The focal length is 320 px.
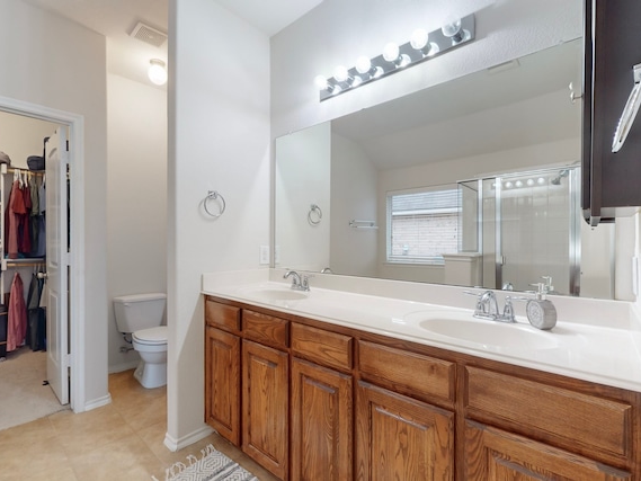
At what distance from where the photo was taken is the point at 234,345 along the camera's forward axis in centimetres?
174

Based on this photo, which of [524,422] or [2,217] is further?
[2,217]

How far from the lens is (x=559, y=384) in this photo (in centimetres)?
81

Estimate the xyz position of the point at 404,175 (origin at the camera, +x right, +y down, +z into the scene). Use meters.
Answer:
(0.46, -0.35, 1.74)

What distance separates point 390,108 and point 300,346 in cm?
132

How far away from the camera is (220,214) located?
208 cm

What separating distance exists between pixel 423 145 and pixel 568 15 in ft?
2.33

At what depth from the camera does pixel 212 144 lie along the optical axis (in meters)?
2.03

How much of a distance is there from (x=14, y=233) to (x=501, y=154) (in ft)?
14.1

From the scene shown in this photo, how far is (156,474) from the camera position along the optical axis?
5.44 ft

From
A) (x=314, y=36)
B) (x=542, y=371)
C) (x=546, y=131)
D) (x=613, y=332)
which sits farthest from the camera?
(x=314, y=36)

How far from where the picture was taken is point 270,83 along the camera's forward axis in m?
2.36

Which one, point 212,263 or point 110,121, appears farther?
point 110,121

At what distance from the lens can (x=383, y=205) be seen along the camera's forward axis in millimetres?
1812

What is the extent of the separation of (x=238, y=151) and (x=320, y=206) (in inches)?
26.3

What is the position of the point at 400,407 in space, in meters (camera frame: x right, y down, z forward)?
(0.27, 0.57, 1.09)

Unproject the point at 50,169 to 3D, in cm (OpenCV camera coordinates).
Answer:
(-211, -55, 252)

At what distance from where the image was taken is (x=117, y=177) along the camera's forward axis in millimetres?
3009

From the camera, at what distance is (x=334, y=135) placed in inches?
79.9

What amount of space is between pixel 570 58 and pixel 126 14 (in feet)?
8.50

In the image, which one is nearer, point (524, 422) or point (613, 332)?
point (524, 422)

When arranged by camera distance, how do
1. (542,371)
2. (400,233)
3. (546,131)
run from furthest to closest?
(400,233)
(546,131)
(542,371)

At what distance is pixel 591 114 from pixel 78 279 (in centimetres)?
284
